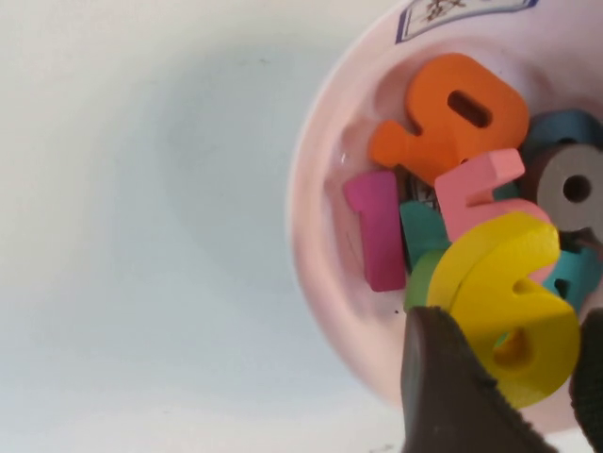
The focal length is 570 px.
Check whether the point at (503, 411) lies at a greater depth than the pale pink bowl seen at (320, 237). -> No.
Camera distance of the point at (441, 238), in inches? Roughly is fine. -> 7
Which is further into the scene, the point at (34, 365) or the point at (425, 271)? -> point at (34, 365)
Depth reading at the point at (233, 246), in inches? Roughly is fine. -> 8
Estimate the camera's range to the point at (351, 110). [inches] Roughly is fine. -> 7
